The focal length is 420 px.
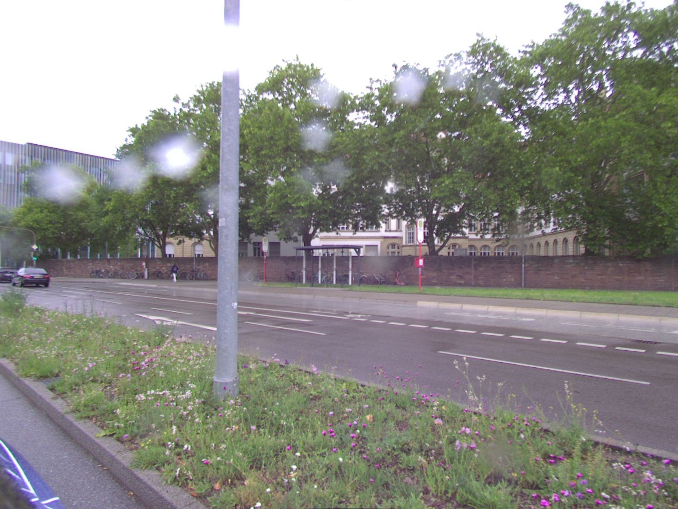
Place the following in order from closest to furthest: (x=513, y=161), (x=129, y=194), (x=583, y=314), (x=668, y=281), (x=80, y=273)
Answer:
(x=583, y=314)
(x=513, y=161)
(x=668, y=281)
(x=129, y=194)
(x=80, y=273)

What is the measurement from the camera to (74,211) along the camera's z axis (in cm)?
5756

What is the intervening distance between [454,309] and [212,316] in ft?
28.2

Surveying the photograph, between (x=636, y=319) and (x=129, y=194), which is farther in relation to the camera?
(x=129, y=194)

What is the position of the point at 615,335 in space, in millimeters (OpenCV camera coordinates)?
(6670, 1885, 9987)

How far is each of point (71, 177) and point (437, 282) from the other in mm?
54951

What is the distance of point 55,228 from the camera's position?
185 feet

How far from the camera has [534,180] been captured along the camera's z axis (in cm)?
2620

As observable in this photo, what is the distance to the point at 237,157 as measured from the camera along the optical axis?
4135 millimetres

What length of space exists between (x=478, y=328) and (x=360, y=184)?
2237 cm

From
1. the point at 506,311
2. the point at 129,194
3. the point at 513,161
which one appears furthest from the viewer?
the point at 129,194

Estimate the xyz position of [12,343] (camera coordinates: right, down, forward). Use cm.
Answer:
(-507, 134, 674)

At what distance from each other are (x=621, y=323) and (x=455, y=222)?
66.6ft

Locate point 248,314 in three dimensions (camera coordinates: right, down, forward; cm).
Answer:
(-303, 197, 1434)

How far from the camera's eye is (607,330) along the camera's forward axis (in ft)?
34.5

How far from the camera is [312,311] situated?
15.8 m

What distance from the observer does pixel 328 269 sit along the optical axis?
35.3m

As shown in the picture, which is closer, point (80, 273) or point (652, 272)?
point (652, 272)

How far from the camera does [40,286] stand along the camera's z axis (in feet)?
109

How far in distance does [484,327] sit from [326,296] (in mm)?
11034

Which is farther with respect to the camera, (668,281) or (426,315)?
(668,281)

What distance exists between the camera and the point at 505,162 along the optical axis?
24.9 meters

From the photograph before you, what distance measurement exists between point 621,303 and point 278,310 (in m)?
12.5
